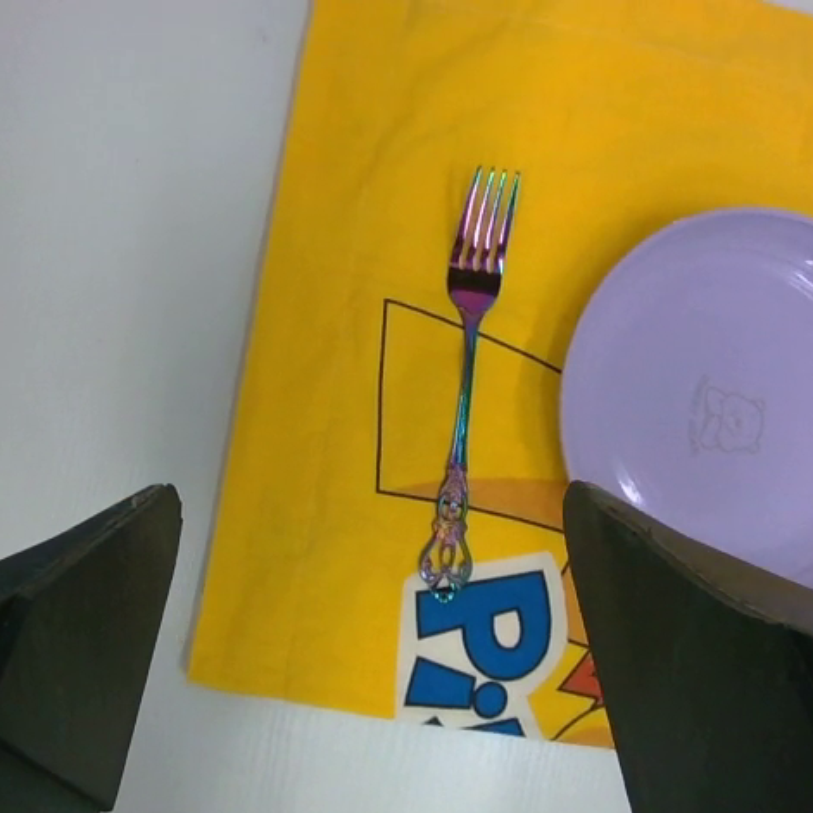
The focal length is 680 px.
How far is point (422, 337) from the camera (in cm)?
32.4
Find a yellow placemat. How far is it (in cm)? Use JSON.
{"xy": [644, 113], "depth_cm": 34.2}
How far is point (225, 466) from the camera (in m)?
0.314
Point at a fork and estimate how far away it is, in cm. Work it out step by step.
Pixel: (477, 266)
Endpoints: (438, 597), (490, 169)
Span in pixels = sqrt((490 - 438)^2 + (597 - 169)^2) = 431 px
Physical span: about 21.0 cm
Distance from the camera = focal length * physical span / span in pixels = 680 * 21.0 / 431 = 33.1 cm
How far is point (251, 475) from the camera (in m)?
0.314
